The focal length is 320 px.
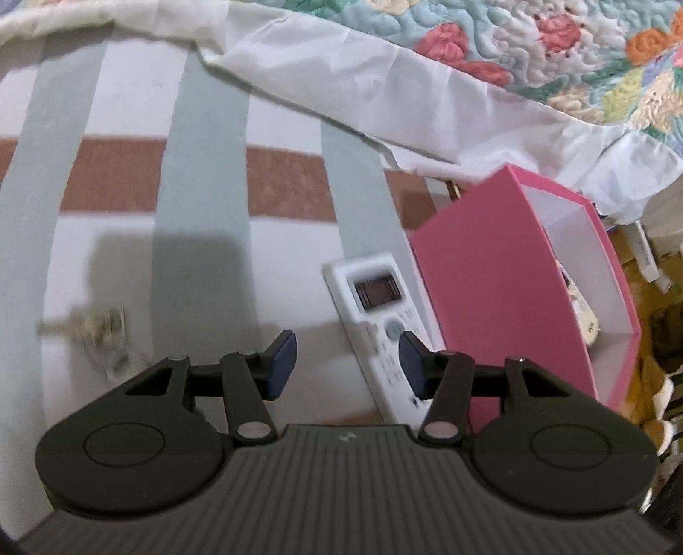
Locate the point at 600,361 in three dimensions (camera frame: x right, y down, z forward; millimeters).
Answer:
(331, 126, 299)

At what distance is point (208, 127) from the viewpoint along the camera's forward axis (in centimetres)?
21.6

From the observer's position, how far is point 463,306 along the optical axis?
22.6 cm

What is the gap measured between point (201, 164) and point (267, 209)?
0.197 ft

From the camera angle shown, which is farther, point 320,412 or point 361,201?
point 361,201

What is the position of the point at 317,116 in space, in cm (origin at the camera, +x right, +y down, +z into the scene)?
(-2.5, -13.7, 27.2)

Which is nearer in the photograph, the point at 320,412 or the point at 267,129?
the point at 320,412

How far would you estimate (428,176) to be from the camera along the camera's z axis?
12.78 inches

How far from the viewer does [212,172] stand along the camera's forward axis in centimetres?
20.7

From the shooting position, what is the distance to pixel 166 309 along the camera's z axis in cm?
15.8

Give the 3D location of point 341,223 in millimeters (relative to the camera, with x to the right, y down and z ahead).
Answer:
(-2, -32, 244)

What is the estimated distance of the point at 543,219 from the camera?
0.35 meters

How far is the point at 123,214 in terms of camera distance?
6.44 inches

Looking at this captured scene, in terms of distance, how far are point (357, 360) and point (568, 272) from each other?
358 mm

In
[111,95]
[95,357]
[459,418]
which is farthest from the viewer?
[111,95]

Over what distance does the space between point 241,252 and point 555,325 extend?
202mm

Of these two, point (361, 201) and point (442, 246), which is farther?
point (361, 201)

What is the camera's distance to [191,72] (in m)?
0.20

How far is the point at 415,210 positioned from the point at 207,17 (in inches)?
9.78

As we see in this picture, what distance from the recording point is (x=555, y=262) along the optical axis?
0.531 ft

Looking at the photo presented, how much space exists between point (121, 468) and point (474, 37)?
324 millimetres

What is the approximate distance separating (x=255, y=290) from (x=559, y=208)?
1.181 ft

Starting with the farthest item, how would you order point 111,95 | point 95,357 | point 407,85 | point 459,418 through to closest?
point 407,85 > point 111,95 > point 95,357 > point 459,418
